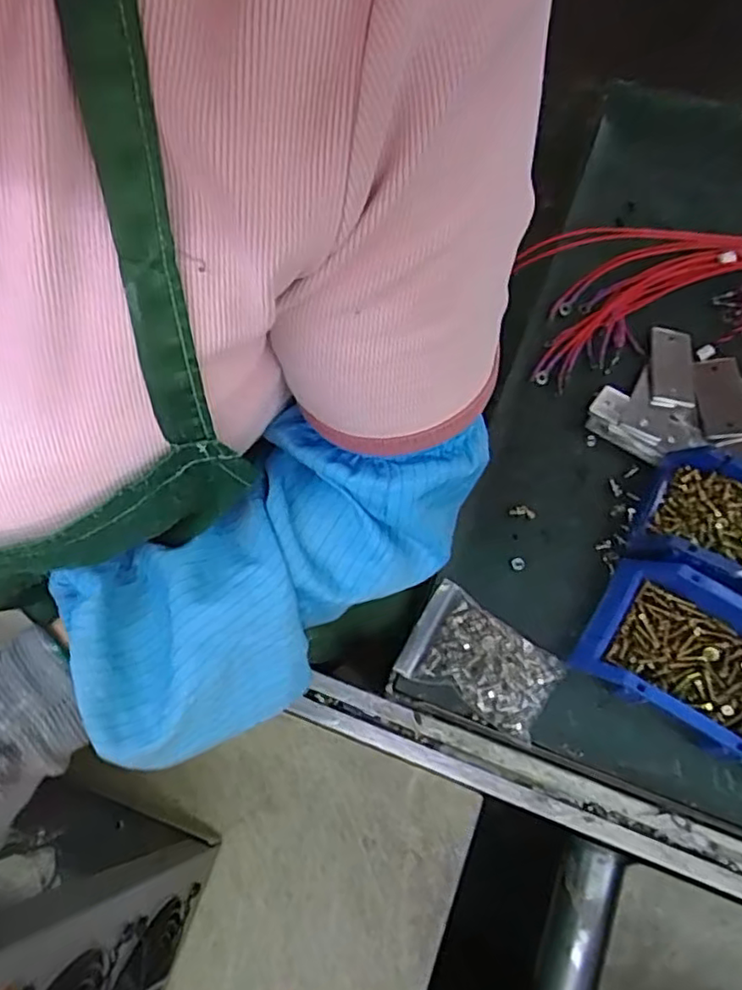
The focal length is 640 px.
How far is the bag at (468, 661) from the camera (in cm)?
54.7
